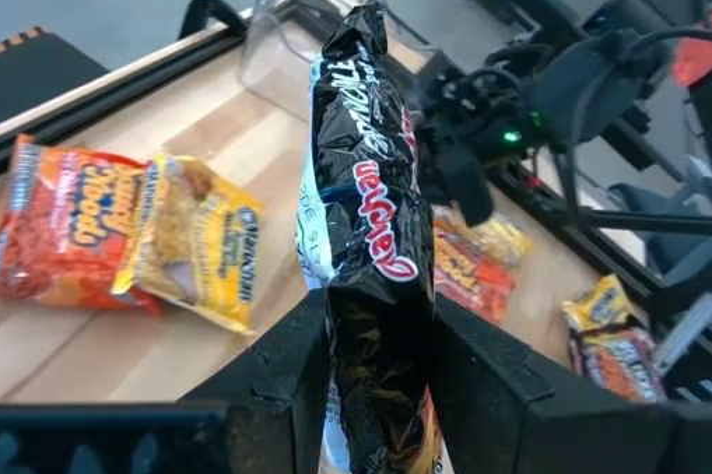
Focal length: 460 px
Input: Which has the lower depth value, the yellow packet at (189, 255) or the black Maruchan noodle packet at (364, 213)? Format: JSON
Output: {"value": "black Maruchan noodle packet"}
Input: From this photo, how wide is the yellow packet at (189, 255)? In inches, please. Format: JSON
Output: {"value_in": 4.1}
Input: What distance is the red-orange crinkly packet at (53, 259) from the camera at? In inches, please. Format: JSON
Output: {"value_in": 12.3}
